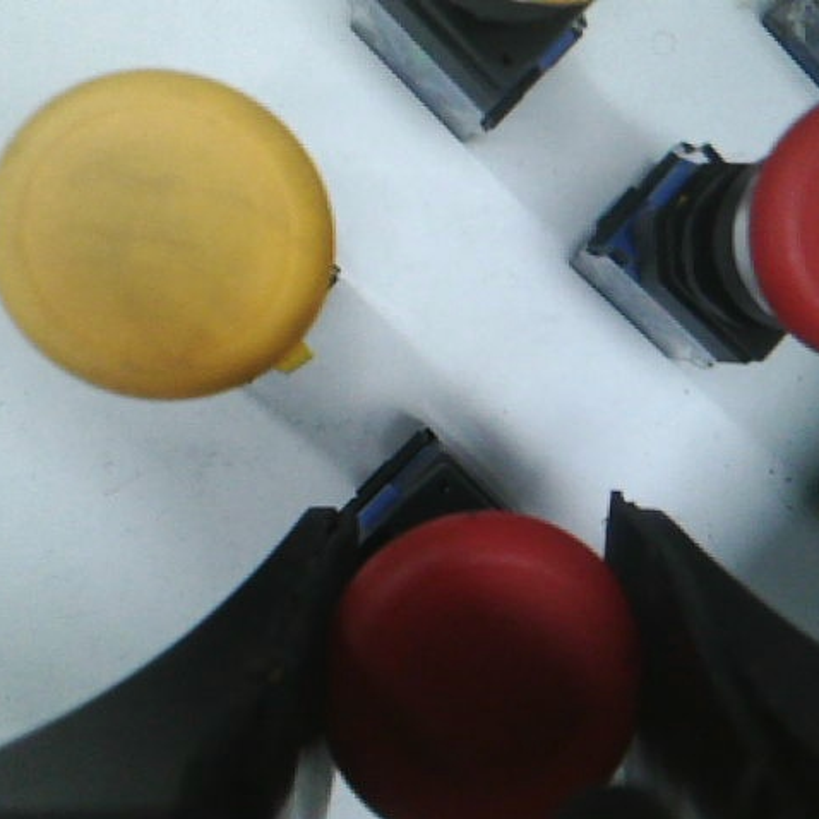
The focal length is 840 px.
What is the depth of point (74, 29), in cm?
16.0
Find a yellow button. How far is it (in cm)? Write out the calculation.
Pixel: (161, 239)
Edges: (159, 71), (159, 396)
Size in pixels = 396 - 71 = 325 px
Real size ≈ 3.6 cm
Depth = focal length * real size / size in pixels = 840 * 3.6 / 325 = 9.3 cm
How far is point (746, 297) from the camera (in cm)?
12.7
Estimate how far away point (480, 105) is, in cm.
15.1
